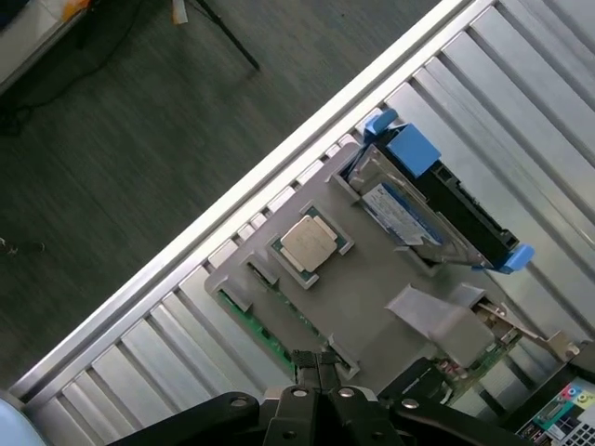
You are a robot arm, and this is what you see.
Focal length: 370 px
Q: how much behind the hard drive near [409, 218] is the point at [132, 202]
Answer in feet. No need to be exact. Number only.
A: 3
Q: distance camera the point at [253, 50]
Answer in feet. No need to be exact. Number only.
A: 4
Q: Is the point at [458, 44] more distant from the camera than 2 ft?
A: No.
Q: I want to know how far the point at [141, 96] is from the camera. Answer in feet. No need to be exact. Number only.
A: 4
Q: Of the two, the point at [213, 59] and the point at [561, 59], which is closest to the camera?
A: point at [561, 59]
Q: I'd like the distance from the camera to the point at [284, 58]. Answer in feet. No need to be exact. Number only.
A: 4
